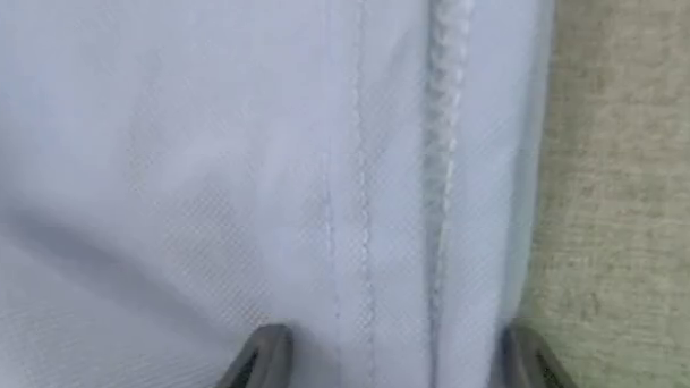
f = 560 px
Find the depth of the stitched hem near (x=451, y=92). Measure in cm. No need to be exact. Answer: 9
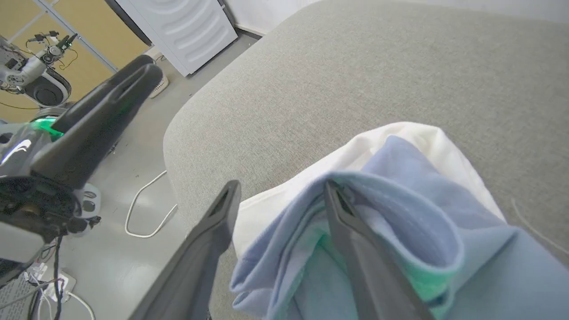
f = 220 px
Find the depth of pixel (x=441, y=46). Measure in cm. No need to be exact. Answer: 24
